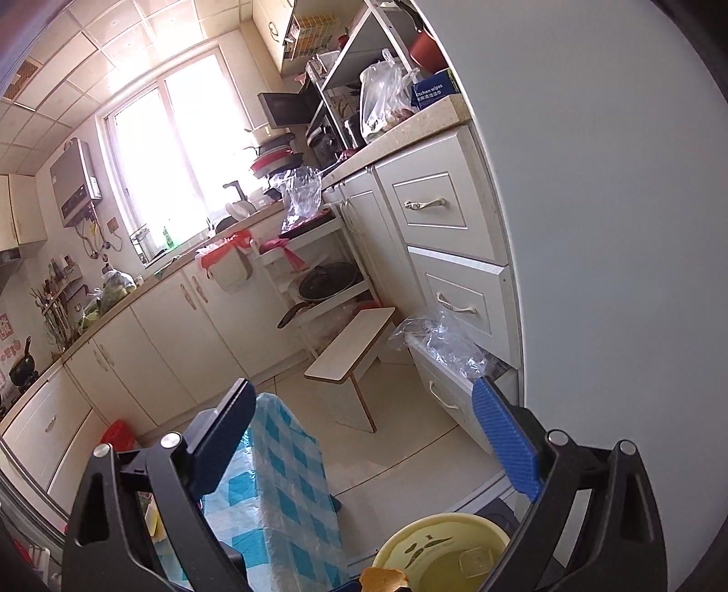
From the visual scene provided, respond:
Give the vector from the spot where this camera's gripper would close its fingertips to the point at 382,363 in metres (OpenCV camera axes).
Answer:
(0.080, 0.215, 1.054)

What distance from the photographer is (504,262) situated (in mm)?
395

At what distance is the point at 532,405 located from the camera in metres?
0.221

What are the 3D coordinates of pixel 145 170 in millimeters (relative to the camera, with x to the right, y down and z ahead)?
(-1542, -947, 1346)

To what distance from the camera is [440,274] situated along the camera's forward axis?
0.597 metres

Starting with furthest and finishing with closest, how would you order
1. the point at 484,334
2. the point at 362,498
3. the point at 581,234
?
1. the point at 362,498
2. the point at 484,334
3. the point at 581,234

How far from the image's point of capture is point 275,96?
117.2 cm

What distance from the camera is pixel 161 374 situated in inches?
46.46

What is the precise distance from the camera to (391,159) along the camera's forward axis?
514 millimetres

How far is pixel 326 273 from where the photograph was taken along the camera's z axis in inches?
47.09

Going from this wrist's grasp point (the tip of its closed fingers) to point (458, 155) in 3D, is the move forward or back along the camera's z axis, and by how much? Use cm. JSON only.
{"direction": "forward", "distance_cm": 21.3}

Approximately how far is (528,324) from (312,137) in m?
1.433

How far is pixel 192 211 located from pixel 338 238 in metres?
1.077

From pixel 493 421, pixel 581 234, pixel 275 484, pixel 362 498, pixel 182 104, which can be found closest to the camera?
pixel 493 421

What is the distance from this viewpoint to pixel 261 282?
4.075 feet

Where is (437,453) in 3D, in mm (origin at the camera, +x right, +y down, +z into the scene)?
(211, 426, 702)

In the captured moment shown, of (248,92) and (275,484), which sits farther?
(248,92)

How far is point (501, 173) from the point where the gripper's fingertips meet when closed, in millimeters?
141

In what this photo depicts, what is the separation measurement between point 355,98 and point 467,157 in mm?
1037

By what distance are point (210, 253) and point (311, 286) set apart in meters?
0.459

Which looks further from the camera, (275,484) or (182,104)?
(182,104)

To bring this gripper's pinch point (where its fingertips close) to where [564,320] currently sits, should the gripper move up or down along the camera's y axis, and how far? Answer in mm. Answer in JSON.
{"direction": "up", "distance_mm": 26}

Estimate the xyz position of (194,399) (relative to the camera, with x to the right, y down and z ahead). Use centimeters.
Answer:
(-94.3, 52.5, 128.2)

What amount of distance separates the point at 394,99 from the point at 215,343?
127.8 centimetres

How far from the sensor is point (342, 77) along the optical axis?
87.1 centimetres

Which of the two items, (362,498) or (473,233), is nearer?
(473,233)

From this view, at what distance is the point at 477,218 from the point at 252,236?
1023 millimetres
